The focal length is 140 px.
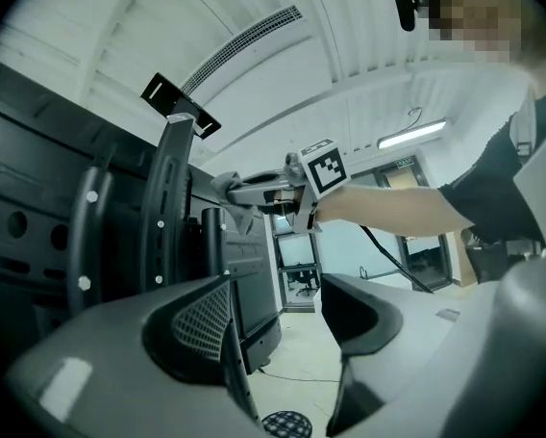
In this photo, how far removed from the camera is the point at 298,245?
10.914 feet

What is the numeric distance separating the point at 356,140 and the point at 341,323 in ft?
9.47

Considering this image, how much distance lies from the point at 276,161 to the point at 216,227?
2525 mm

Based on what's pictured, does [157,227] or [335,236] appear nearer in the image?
[157,227]

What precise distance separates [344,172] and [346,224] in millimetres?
3077

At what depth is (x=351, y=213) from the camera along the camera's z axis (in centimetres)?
23.9

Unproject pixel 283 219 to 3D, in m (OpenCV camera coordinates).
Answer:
(0.245, 0.025, 3.536)

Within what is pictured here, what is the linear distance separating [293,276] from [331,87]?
11.726 feet

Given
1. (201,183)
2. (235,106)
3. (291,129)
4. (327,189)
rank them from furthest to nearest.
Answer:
(291,129)
(235,106)
(201,183)
(327,189)

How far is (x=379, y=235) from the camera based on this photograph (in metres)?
2.55

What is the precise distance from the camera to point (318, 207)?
23.7 centimetres

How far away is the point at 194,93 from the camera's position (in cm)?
83.6

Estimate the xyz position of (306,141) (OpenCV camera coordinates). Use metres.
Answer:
(0.529, -1.240, 2.090)

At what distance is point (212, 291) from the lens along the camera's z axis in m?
0.07

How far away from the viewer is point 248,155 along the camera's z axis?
7.376 ft

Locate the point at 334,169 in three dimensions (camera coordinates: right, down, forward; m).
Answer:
(0.088, -0.070, 0.192)

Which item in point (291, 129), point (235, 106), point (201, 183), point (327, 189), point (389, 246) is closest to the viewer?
point (327, 189)

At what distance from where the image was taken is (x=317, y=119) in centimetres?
165.9

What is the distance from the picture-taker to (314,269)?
307.9 centimetres

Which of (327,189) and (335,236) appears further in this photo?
(335,236)

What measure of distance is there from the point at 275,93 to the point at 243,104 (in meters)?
0.29

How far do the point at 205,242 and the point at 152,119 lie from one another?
6.339 feet

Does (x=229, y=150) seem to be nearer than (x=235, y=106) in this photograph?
No
